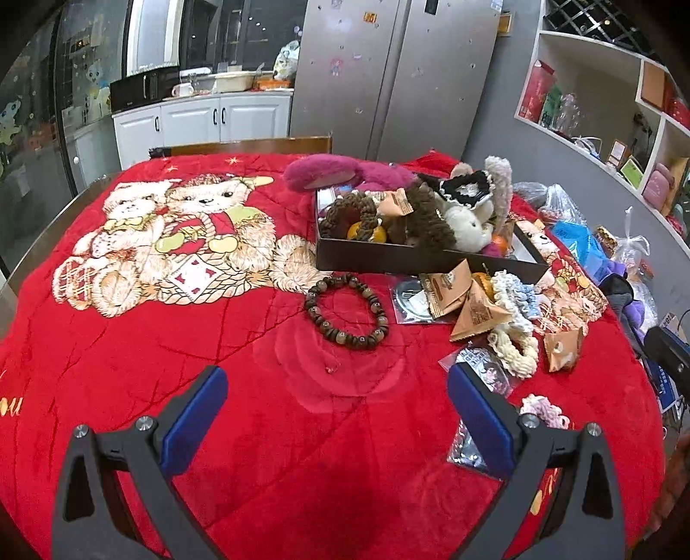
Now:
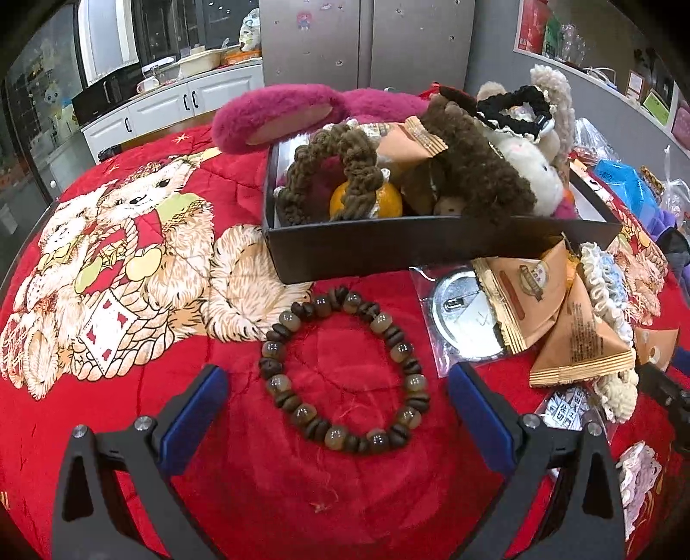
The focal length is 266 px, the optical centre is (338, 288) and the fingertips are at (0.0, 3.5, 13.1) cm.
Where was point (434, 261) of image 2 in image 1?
[399, 269]
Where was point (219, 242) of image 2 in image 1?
[279, 242]
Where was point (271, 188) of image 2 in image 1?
[317, 218]
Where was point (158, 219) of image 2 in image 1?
[229, 219]
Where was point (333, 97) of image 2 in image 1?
[357, 167]
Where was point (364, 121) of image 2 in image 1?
[373, 188]
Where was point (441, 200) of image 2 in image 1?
[409, 238]
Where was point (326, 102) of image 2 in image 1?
[352, 170]
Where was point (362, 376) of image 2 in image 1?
[355, 315]
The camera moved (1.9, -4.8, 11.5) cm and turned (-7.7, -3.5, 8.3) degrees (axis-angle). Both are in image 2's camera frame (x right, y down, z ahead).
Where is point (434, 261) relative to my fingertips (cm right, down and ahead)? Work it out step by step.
Match in image 1: (399, 269)
Lens distortion: small
Corrected for the turn = (399, 269) rotated by (7.7, 3.5, -8.3) degrees = (412, 222)
Parallax in y = 222 − 261 = -39 px
Pixels from centre = 222 − 288 = -66 px
Depth = (focal length × move down − pixels from centre × move ahead) ÷ parallax = (266 × (-4.8) − (-66) × 11.5) ÷ (-39) = (-1276.8 − (-759)) ÷ (-39) = -517.8 ÷ (-39) = 13.3 cm
Right of the camera ≈ 5.1 cm
Down from the camera ≈ -1.4 cm
From the fingertips = (right, down, depth) − fingertips = (5.1, -1.4, 13.3) − (0.0, 3.5, 13.1) = (5.1, -4.9, 0.2) cm
If I closed now, would that point be between the fingertips? no
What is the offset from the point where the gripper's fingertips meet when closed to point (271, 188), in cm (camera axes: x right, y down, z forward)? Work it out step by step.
Match in image 1: (317, 218)
Lens distortion: small
Corrected for the turn = (317, 218) rotated by (7.7, 3.5, -8.3) degrees = (320, 181)
Parallax in x = 320 − 271 = 49 px
Pixels from centre = 320 − 338 = -18 px
Depth = (focal length × move right − pixels from centre × move ahead) ÷ parallax = (266 × 1.9 − (-18) × 11.5) ÷ 49 = (505.4 − (-207)) ÷ 49 = 712.4 ÷ 49 = 14.5 cm
Right of the camera ≈ -3.9 cm
Down from the camera ≈ -5.9 cm
From the fingertips = (right, down, depth) − fingertips = (-3.9, -5.9, 14.5) − (0.0, 3.5, 13.1) = (-3.9, -9.4, 1.4) cm
If I closed now, would that point be between the fingertips? no
